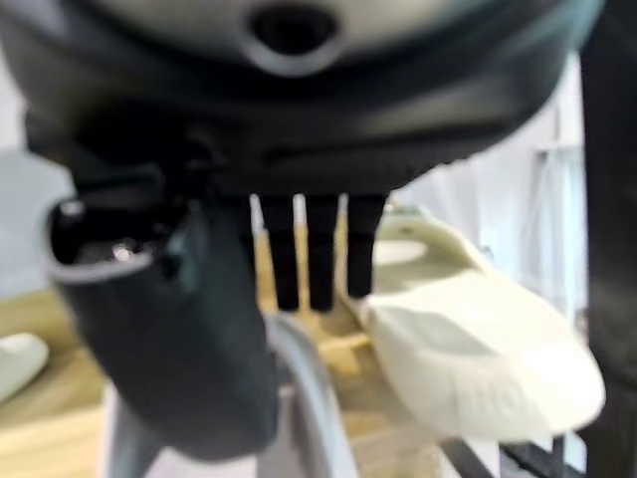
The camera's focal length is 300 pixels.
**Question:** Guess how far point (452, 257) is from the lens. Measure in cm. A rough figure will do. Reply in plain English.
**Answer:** It's 19cm away.

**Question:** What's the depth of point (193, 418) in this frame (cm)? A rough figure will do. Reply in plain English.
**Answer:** 7cm, roughly.

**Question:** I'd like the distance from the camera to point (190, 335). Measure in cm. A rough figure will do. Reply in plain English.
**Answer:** 6cm from the camera.

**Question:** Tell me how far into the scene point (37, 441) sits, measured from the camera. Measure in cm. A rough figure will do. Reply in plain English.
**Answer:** About 19cm from the camera.

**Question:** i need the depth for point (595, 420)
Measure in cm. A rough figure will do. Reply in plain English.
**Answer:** I'd say 14cm.

